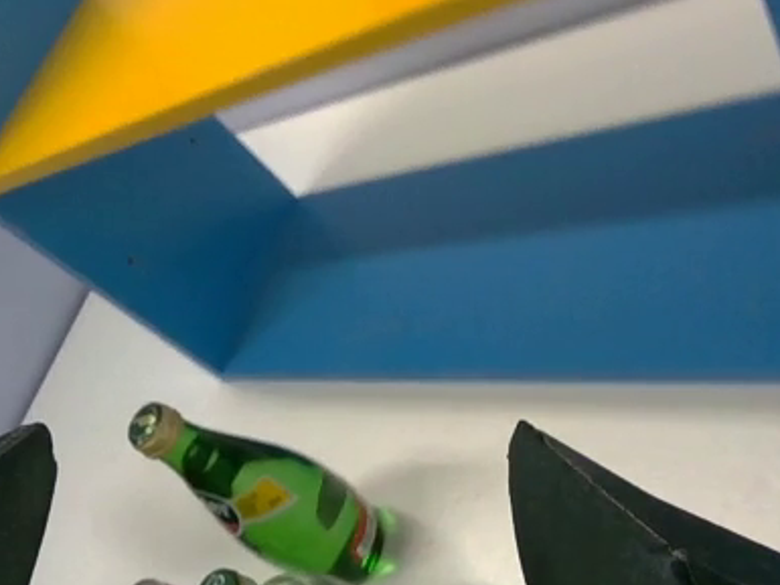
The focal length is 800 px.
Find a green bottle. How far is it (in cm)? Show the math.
Position in the image: (286, 509)
Endpoints: (240, 538), (284, 450)
Apparent size = sqrt((284 - 240)^2 + (538 - 450)^2) = 98 px
Physical size: about 5.6 cm
Depth = focal length * physical size / apparent size = 800 * 5.6 / 98 = 45.7 cm
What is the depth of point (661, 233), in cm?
47.4
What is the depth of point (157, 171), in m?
0.647
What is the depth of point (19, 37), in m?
0.567
